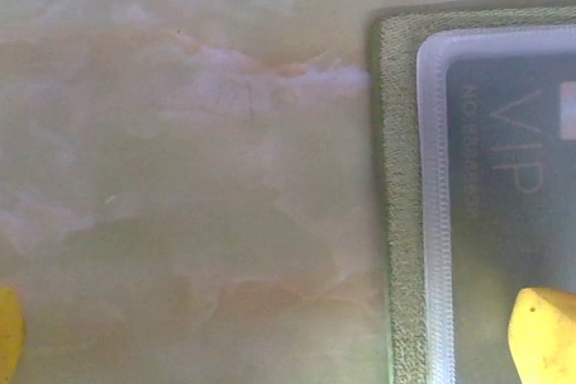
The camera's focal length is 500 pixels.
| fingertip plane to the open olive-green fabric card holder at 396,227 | 1.0 cm |
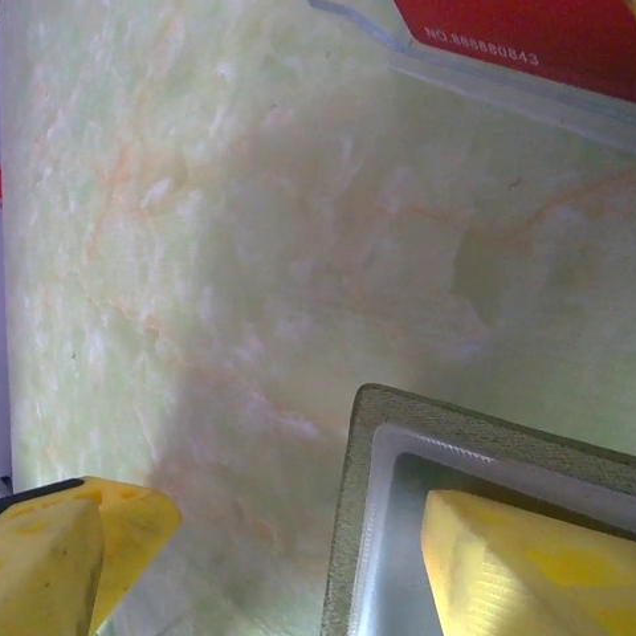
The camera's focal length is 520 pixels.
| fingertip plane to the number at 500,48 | 4.0 cm |
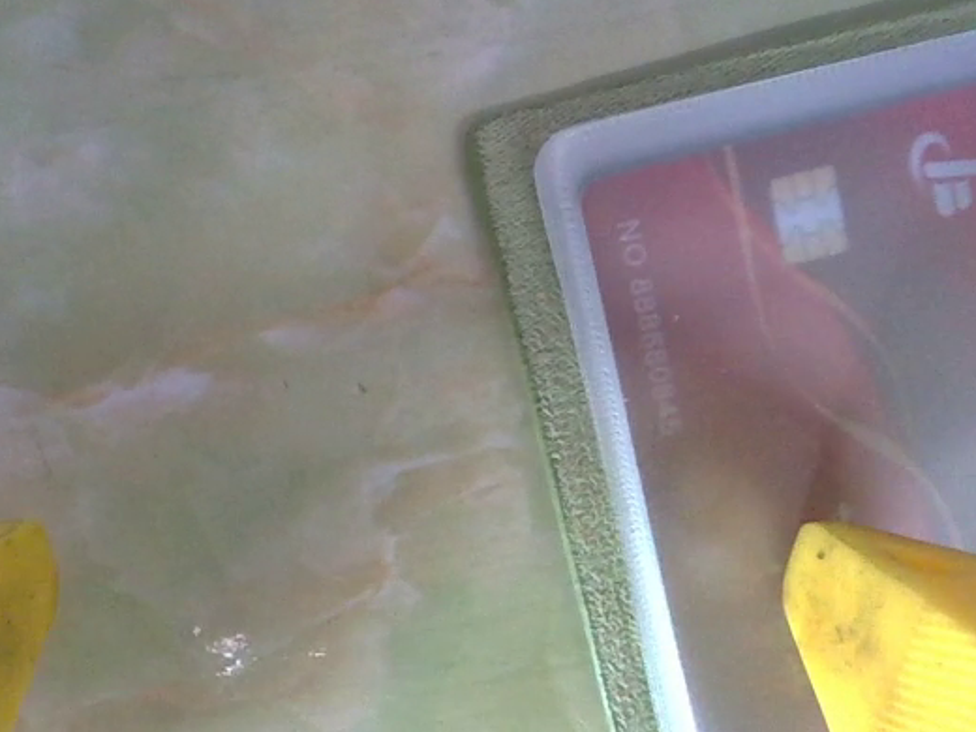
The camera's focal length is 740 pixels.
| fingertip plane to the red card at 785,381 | 1.3 cm |
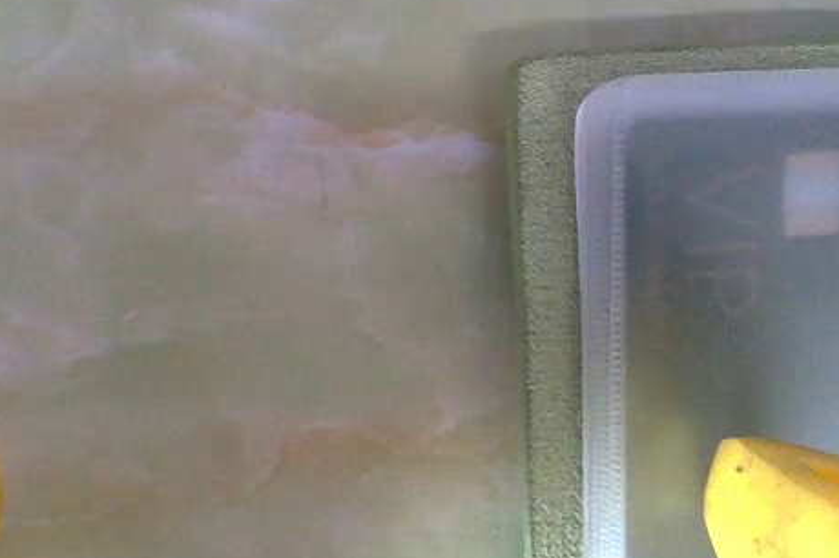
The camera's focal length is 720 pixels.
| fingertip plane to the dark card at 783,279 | 1.5 cm |
